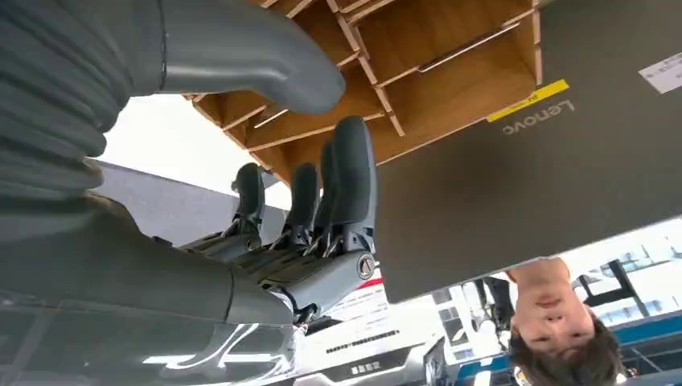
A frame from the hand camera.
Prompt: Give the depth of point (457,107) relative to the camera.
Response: Roughly 25.1 centimeters from the viewpoint.

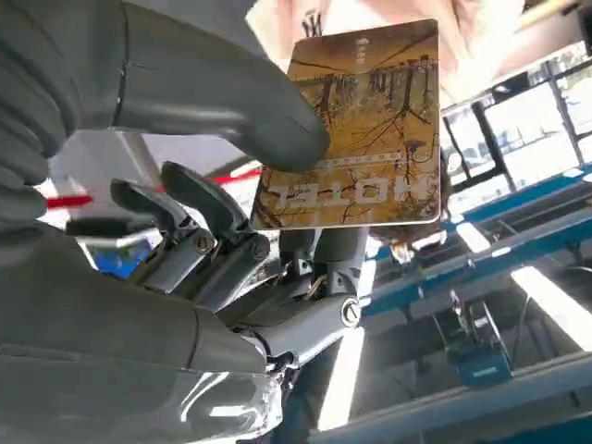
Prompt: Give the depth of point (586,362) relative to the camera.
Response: Roughly 193.3 centimeters from the viewpoint.

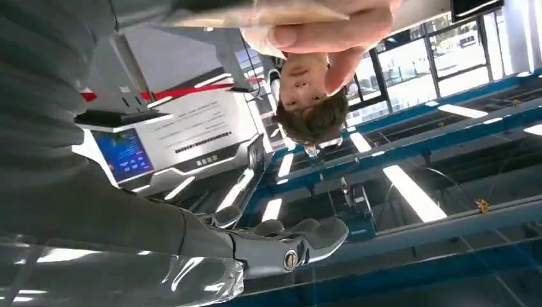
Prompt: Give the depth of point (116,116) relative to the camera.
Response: Roughly 129.4 centimeters from the viewpoint.

